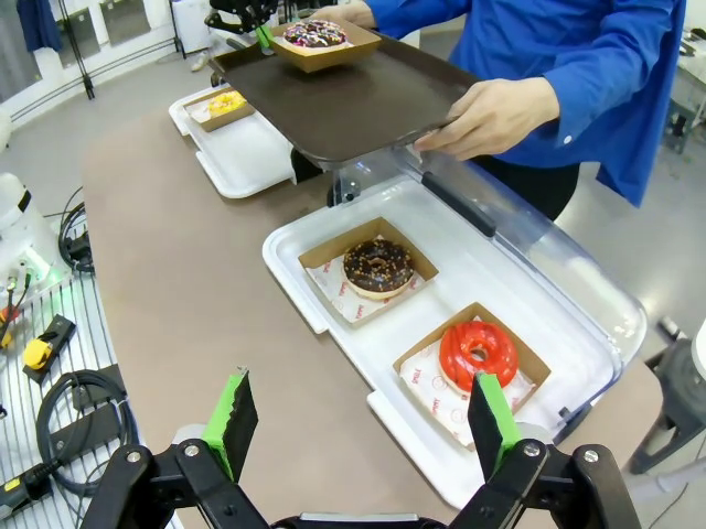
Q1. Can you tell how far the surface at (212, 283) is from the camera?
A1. 55.0 cm

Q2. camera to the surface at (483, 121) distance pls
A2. 38.4 cm

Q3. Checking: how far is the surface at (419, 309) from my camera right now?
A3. 51.1 cm

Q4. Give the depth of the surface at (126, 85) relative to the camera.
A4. 287.4 cm

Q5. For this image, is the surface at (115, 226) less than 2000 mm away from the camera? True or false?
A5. true

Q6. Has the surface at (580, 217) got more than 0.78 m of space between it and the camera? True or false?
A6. true

